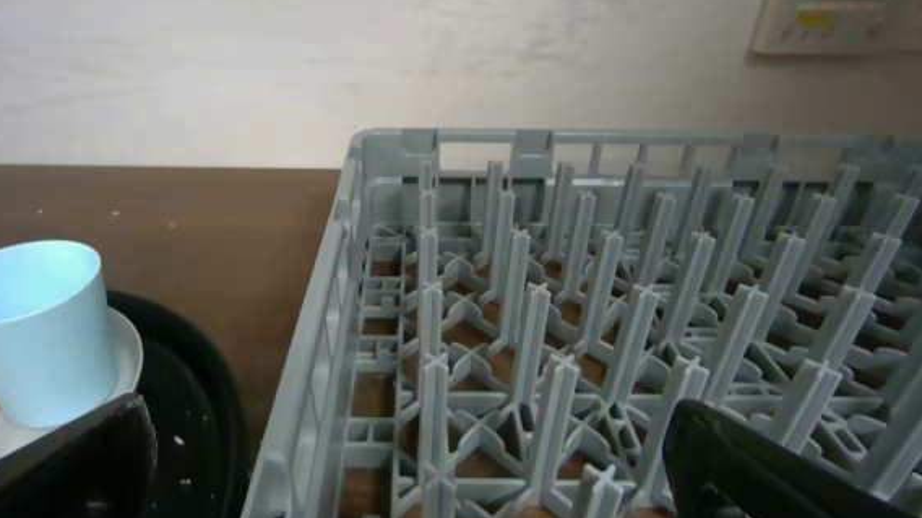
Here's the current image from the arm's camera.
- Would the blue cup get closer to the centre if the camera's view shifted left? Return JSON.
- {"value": "yes"}
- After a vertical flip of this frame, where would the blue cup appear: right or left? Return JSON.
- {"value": "left"}
